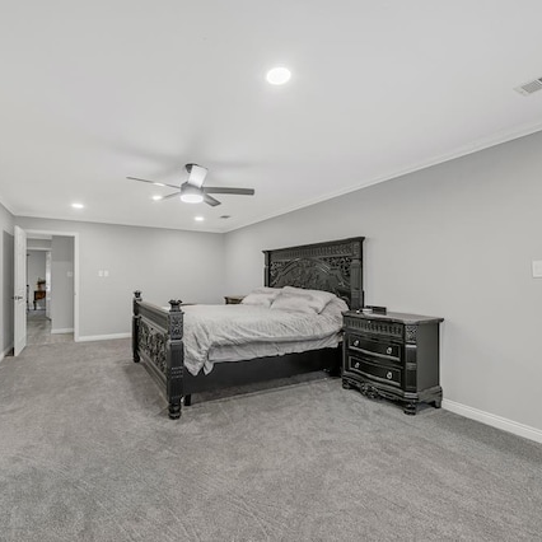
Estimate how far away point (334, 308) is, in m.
4.027
